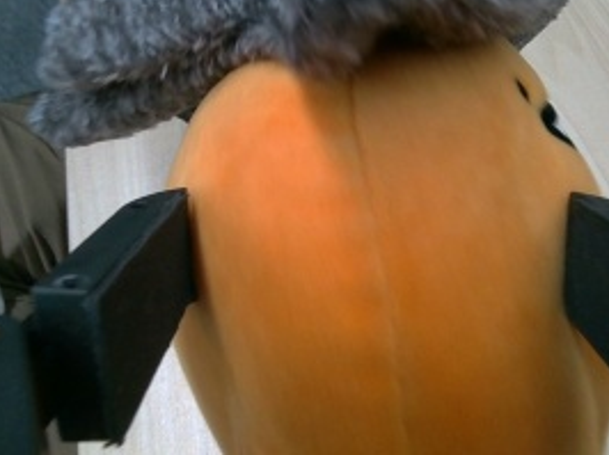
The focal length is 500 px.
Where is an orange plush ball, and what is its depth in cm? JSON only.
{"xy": [376, 337], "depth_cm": 7.6}
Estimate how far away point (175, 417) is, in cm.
17.1
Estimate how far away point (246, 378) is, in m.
0.083
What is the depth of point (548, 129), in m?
0.094
